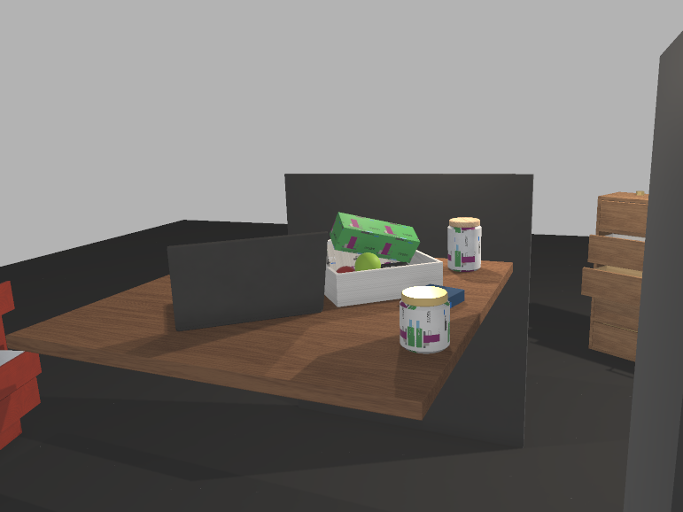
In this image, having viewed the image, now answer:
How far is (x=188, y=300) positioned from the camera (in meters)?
1.164

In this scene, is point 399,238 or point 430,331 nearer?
point 430,331

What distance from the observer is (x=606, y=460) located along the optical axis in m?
2.004

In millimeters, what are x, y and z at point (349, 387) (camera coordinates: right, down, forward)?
(12, 205, 917)

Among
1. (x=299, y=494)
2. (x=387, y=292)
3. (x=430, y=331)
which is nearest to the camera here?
(x=430, y=331)

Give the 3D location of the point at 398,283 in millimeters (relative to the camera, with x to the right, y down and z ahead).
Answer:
(130, 64, 1349)

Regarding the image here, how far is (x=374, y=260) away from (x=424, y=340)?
1.228 feet

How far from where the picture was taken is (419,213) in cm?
206.2

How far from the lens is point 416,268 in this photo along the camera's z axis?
1355mm

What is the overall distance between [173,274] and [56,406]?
181.5 cm

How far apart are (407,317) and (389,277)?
1.032 ft

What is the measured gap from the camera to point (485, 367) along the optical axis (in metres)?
2.087

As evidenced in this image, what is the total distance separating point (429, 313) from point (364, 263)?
372mm

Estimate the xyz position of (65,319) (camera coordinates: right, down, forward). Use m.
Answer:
(-0.607, 0.140, 1.304)

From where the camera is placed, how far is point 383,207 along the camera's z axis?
2112 mm

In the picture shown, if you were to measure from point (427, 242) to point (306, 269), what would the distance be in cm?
94.3

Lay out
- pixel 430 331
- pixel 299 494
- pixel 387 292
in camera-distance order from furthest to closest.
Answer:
pixel 299 494
pixel 387 292
pixel 430 331

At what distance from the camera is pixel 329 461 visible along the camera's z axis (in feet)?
6.760

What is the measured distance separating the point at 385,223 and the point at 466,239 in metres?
0.237

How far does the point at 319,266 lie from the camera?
1.214m

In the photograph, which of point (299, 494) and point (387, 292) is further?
point (299, 494)

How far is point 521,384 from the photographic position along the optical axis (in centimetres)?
204.7
